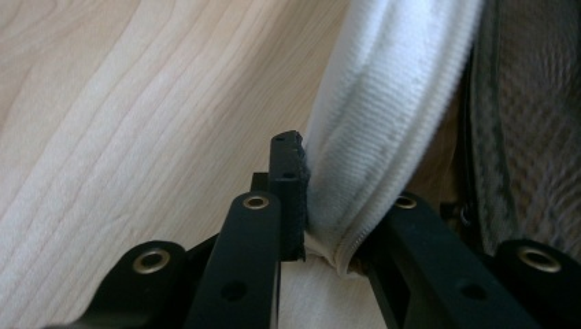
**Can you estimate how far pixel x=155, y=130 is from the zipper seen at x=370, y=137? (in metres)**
0.100 m

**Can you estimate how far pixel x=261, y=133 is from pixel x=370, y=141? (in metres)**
0.079 m

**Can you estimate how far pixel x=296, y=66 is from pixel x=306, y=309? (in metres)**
0.123 m

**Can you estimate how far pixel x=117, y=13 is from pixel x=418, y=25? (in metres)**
0.148 m

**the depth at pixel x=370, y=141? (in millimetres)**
76 mm

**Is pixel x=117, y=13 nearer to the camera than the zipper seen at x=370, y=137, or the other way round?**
the zipper seen at x=370, y=137

